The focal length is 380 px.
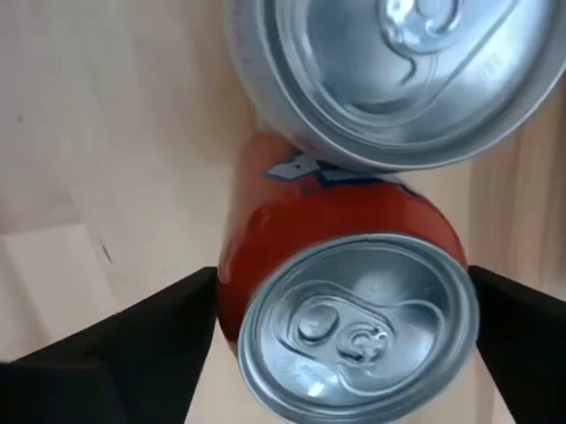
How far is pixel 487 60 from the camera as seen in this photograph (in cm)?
7.7

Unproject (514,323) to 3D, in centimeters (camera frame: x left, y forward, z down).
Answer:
(-5.0, 8.0, 2.4)

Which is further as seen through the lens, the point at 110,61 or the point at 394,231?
the point at 110,61

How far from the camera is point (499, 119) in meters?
0.081

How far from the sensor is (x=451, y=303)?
84 mm

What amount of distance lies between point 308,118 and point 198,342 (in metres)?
0.058

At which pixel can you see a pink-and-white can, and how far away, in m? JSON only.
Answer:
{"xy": [406, 59], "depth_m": 0.075}

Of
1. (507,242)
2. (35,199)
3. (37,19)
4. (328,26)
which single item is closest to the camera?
(328,26)

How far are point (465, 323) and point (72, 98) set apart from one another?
0.567ft

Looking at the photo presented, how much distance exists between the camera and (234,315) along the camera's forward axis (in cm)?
8.6

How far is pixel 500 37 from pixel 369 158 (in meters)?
0.036

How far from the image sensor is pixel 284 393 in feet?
0.290

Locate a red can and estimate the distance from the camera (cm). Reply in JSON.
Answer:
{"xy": [347, 307], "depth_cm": 8.3}

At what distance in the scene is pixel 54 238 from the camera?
19.4 centimetres

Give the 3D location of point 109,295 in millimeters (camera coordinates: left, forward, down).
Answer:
(91, 208, 44)

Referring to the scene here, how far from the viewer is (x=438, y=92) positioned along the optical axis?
0.258 feet

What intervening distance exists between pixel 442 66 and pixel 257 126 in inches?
4.40

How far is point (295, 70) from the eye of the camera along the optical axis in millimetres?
74

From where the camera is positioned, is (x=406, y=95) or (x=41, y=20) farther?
(x=41, y=20)
